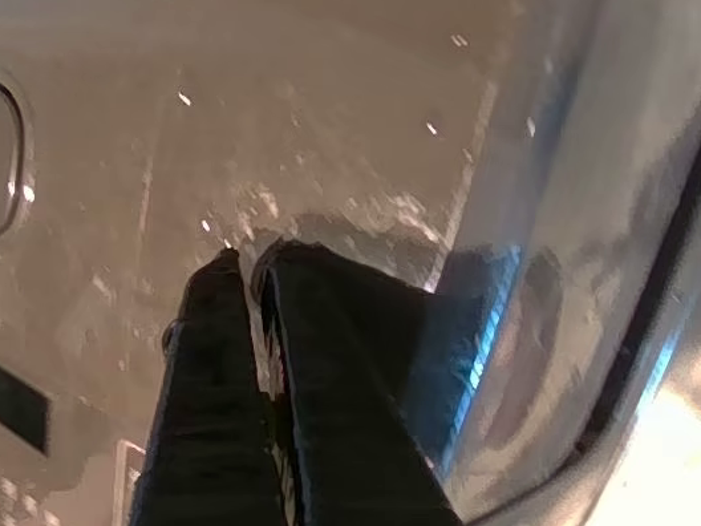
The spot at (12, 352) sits 17.2cm from the camera.
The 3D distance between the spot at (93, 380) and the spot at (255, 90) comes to 6.7cm.
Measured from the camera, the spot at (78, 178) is 14.9cm away.
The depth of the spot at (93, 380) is 15.7cm.
